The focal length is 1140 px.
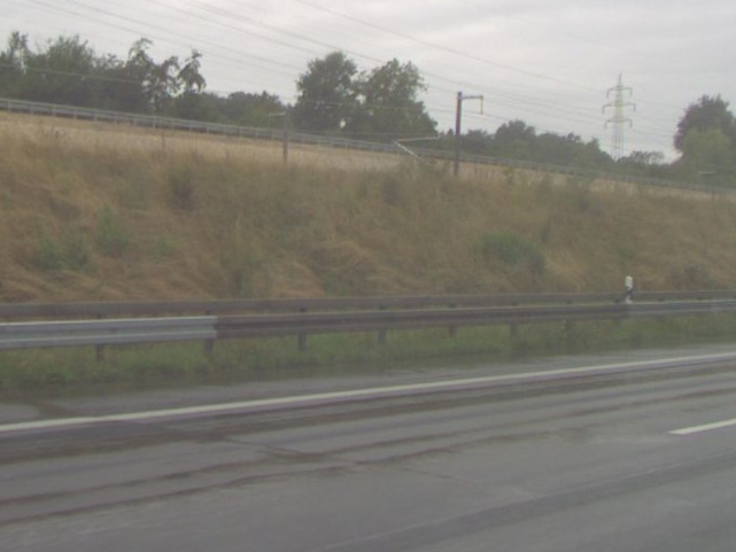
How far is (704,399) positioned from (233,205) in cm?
1419

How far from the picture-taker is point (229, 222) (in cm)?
2415

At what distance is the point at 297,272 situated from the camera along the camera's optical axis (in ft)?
75.1

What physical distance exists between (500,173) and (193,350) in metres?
21.6

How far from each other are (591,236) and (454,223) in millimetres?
6138

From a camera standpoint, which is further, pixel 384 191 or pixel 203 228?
pixel 384 191

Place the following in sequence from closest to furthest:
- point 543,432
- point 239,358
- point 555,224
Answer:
point 543,432
point 239,358
point 555,224

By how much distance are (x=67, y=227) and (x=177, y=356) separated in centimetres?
497

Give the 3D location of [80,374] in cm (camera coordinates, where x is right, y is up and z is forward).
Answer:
(-356, -119, 1380)

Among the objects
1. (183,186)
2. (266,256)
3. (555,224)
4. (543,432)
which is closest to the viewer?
(543,432)

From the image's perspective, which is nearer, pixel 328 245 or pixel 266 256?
pixel 266 256

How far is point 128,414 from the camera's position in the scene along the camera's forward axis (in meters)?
10.3

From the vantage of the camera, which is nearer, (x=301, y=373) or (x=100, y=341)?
(x=100, y=341)

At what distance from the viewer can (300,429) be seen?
985 centimetres

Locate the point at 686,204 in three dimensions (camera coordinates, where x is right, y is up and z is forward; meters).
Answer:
(11.48, 2.57, 45.06)

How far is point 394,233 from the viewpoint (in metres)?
27.3

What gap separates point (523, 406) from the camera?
1227cm

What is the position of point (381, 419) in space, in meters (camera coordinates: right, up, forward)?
(0.09, -1.26, 10.69)

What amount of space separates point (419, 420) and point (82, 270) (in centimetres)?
951

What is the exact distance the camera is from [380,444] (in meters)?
9.17

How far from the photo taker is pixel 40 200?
2075 cm

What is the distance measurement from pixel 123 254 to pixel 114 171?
166 inches

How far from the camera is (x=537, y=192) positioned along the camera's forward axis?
3652 centimetres
